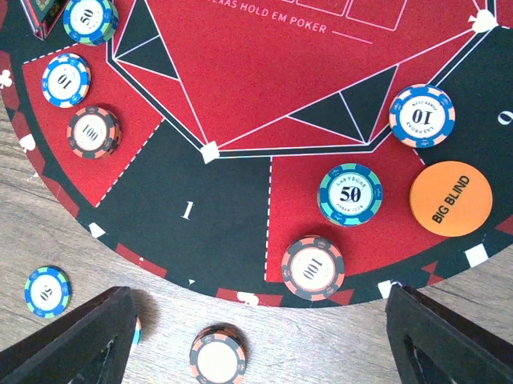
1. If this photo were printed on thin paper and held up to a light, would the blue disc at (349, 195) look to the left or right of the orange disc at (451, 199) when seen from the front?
Left.
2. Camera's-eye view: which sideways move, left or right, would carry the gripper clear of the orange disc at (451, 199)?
Left.
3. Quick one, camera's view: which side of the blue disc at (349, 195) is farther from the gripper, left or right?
Right.
